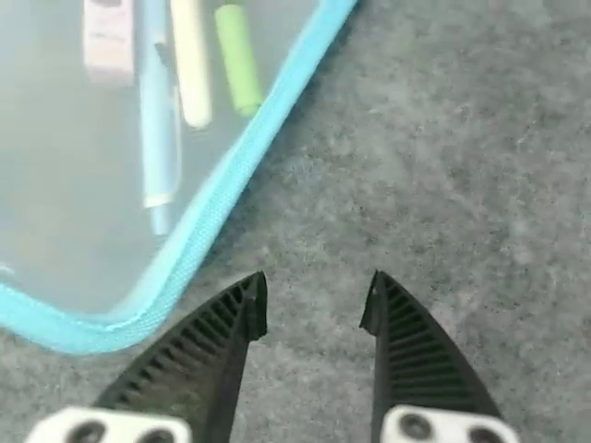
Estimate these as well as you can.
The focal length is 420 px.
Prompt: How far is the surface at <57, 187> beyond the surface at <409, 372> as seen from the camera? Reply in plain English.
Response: 92 millimeters behind.

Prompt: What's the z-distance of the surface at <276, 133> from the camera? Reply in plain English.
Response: The depth is 184 millimeters.

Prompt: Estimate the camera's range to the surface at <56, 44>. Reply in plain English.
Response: About 185 millimeters from the camera.

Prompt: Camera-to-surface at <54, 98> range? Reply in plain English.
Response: 184 millimeters or so.

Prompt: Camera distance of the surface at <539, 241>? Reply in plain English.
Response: I'd say 192 millimeters.

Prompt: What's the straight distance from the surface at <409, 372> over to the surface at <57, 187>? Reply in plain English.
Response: Close to 167 millimeters.

